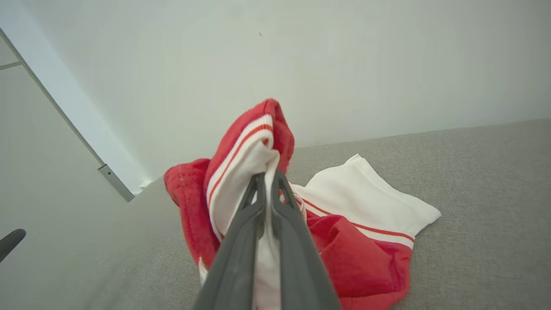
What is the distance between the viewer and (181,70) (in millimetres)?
662

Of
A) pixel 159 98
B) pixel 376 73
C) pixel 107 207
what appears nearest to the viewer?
pixel 376 73

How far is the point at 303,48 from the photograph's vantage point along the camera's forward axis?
484 mm

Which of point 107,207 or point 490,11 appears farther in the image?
point 107,207

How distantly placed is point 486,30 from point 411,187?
0.337m

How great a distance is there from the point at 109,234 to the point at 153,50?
56.3 cm

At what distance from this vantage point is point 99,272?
31.2 cm

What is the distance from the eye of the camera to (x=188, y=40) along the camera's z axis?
597 millimetres

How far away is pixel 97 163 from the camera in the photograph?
982mm

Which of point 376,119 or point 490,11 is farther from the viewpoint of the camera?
point 376,119

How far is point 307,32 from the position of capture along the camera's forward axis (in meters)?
0.462

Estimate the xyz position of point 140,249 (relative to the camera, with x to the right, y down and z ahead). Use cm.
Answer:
(-20.7, 14.6, 32.1)

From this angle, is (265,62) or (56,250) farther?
(56,250)

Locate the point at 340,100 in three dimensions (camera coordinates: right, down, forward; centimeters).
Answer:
(15.9, -12.9, 51.0)

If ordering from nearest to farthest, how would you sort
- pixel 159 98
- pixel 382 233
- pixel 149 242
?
1. pixel 382 233
2. pixel 149 242
3. pixel 159 98

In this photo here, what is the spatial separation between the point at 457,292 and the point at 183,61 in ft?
2.459

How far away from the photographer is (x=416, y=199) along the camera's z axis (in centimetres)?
23.3

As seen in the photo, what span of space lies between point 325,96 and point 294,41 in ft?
0.480

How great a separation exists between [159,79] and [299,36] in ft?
1.693

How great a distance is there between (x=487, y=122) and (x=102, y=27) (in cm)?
113.1

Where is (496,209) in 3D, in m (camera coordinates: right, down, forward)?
(0.214, 0.053, 0.194)

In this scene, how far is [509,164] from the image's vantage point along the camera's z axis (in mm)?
236

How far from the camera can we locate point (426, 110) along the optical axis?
0.446 m
